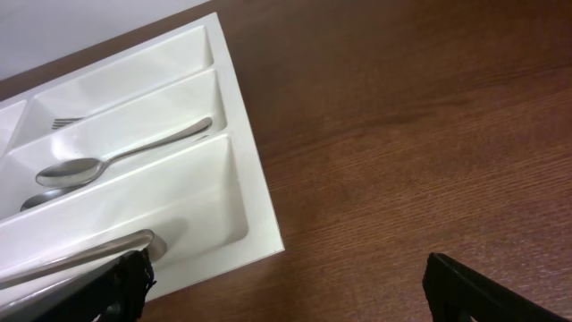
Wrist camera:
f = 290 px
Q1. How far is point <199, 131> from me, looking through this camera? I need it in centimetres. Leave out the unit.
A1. 31.8

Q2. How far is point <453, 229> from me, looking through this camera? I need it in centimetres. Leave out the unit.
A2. 19.4

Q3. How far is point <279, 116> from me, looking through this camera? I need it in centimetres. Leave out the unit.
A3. 30.3

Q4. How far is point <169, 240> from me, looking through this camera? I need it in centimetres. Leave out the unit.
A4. 24.5

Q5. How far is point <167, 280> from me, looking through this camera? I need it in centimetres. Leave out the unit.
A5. 16.3

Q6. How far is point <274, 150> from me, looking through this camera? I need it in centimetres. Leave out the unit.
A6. 27.6

